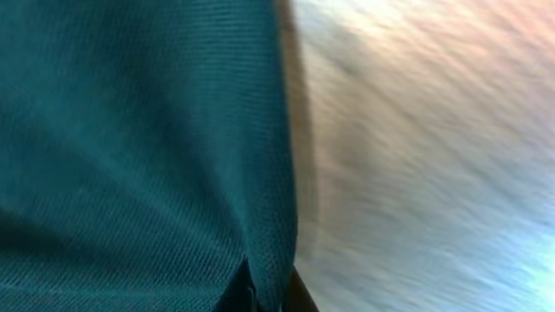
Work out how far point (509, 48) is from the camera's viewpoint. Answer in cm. From the lens, point (509, 48) is about 8.6 centimeters away.
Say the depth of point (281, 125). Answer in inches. The camera is separated from point (281, 125) by 3.6 inches.
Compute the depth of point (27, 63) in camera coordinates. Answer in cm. Seen from the camera, point (27, 63) lies at a depth of 9.3 centimeters.
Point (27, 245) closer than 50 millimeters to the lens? nope
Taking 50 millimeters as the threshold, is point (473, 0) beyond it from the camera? yep
